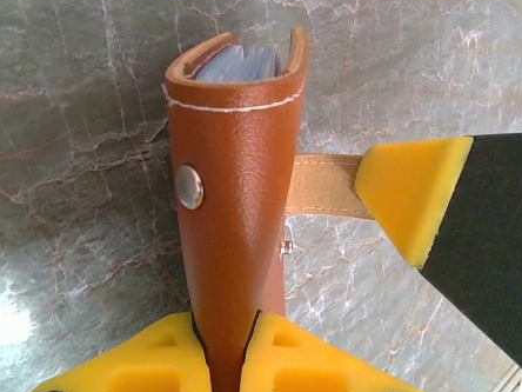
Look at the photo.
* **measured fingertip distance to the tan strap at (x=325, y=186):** 6.9 centimetres
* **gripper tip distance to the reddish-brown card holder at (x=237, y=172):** 4.7 centimetres
